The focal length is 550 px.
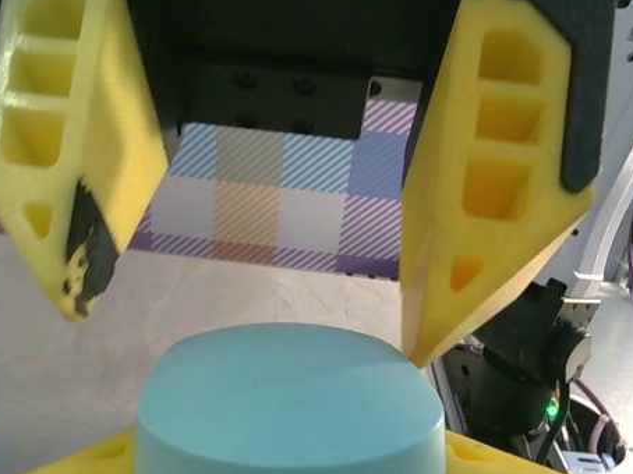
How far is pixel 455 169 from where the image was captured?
3.56 inches

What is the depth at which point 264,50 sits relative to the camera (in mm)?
139

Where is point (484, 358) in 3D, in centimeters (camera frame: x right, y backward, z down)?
(13.8, -45.4, 10.1)

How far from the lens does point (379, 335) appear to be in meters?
0.579

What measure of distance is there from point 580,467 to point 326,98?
16.92 inches

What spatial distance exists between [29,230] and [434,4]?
0.095 metres

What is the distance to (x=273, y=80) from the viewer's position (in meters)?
0.143

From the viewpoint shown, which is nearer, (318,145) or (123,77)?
(123,77)

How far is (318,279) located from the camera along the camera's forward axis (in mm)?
673

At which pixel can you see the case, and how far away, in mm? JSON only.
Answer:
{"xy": [287, 457], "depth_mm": 57}

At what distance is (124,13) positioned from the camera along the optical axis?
103mm

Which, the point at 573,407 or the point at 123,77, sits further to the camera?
the point at 573,407

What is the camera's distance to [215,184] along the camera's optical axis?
0.733m

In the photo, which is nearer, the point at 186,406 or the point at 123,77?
the point at 186,406

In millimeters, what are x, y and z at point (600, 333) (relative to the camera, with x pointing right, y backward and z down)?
(324, -637, 111)

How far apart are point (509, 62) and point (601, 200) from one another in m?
0.313

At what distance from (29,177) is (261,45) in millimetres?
71

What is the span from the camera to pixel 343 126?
0.154 m
